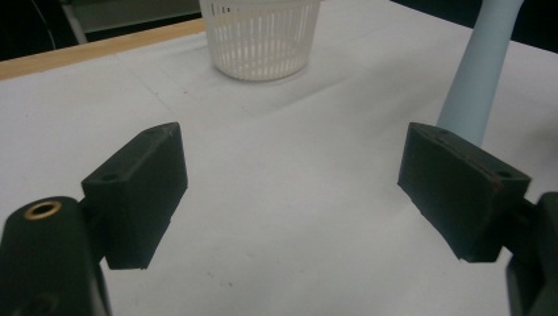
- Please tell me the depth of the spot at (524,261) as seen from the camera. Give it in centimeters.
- ~6 centimeters.
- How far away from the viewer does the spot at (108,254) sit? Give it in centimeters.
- ~7 centimeters.
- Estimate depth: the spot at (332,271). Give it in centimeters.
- ~18 centimeters.
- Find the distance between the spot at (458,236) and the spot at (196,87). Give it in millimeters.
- ~299 millimeters.
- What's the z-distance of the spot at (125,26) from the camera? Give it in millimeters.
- ~1573 millimeters.
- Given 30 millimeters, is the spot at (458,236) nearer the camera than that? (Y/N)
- N.
